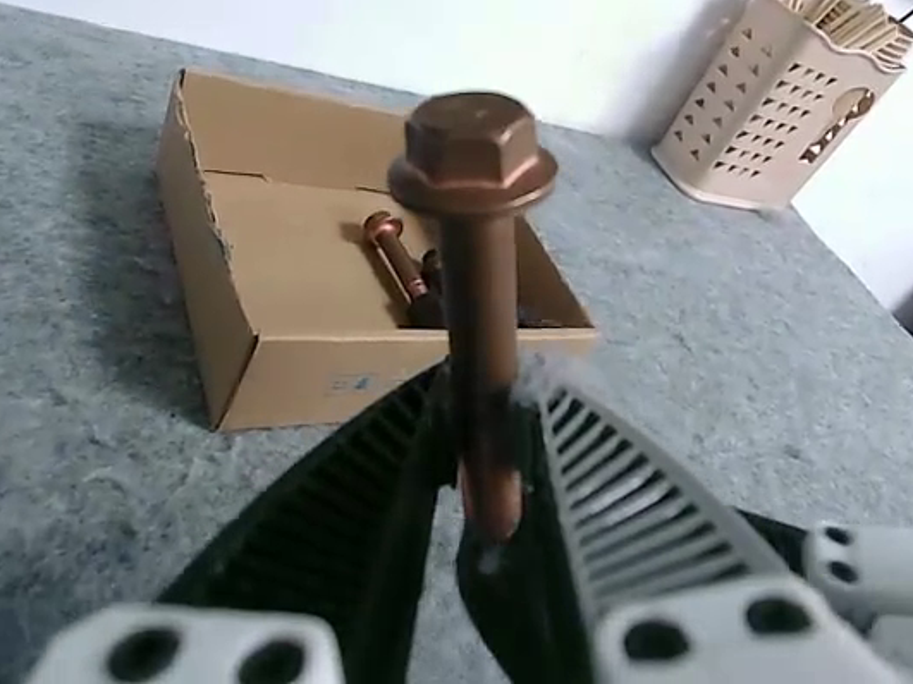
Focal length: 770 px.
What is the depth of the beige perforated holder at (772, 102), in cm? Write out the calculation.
Actual size ≈ 15.3 cm
Edge pixels: (717, 202), (825, 36)
Size in the image = √((825 - 717)² + (202 - 36)²) = 198 px
Depth = focal length × actual size / size in the image = 770 × 15.3 / 198 = 59.5 cm
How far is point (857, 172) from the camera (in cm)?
80.6
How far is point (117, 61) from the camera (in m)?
0.41
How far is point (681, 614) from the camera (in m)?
0.07
